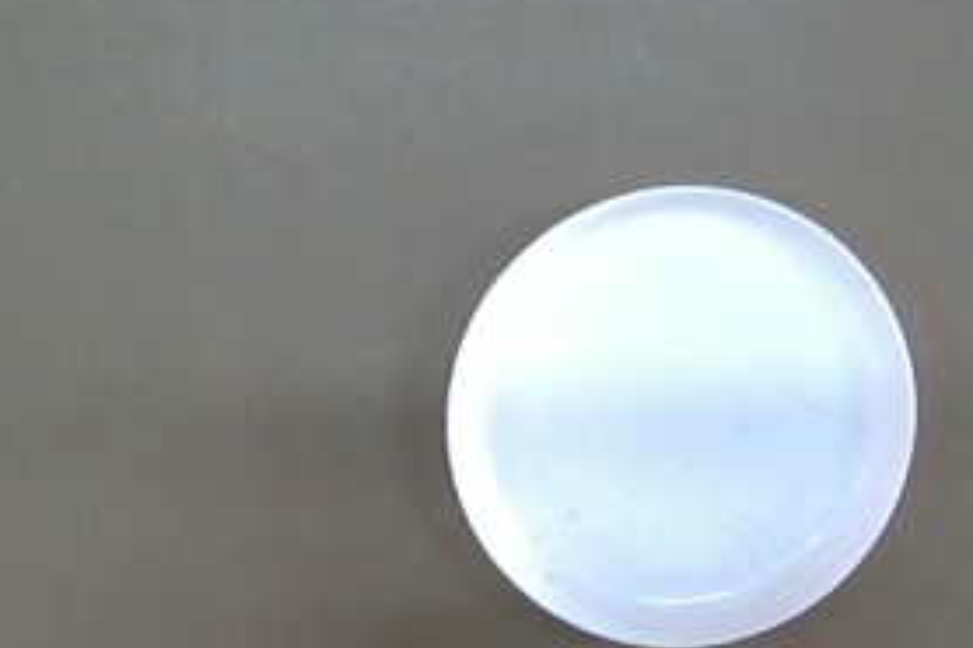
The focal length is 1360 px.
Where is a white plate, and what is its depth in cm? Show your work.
Pixel: (680, 383)
Edges: (516, 583), (845, 253)
Size in pixels = sqrt((845 - 516)^2 + (583 - 253)^2) = 466 px
Real size: about 18.4 cm
Depth = focal length * real size / size in pixels = 1360 * 18.4 / 466 = 53.7 cm
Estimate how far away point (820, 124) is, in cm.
52.3
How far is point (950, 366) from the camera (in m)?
0.546
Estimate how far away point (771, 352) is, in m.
0.541
